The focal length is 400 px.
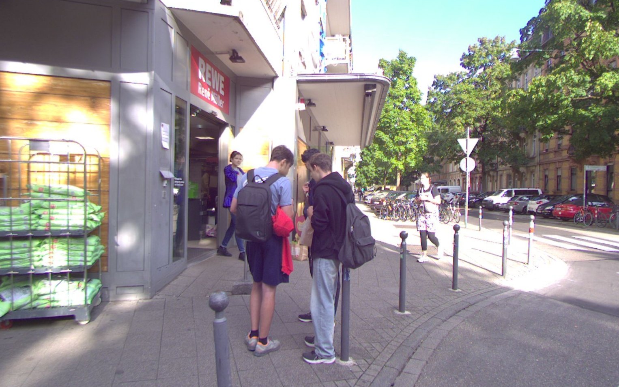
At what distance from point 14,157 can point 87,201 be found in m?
0.89

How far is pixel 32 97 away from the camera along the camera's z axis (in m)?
4.38

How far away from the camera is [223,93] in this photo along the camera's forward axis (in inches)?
282

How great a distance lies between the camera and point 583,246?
11106 mm

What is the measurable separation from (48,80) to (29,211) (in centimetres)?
157

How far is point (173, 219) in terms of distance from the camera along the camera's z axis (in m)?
5.26

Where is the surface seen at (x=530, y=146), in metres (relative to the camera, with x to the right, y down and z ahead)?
(24.01, -4.96, 43.80)

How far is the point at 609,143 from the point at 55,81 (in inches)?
1046

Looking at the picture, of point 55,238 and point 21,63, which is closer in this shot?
point 55,238

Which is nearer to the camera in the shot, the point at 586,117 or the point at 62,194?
the point at 62,194

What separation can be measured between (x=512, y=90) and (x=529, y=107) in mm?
1547

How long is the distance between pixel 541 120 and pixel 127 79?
2309cm

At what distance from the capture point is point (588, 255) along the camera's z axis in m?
9.54

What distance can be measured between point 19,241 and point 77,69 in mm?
1943

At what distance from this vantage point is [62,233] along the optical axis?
3852 millimetres

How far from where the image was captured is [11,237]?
3704 millimetres

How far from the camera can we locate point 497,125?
3742 cm

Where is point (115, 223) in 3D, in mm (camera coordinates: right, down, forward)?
(-2247, 336, 4655)

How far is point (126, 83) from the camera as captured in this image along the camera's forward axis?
465 centimetres

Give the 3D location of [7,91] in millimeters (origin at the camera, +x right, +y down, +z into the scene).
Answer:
(-3262, -1065, 4307)

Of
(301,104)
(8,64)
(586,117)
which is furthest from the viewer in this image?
(586,117)

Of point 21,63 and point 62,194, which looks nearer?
point 62,194

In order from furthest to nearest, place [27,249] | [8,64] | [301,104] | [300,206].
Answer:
[301,104] → [8,64] → [27,249] → [300,206]
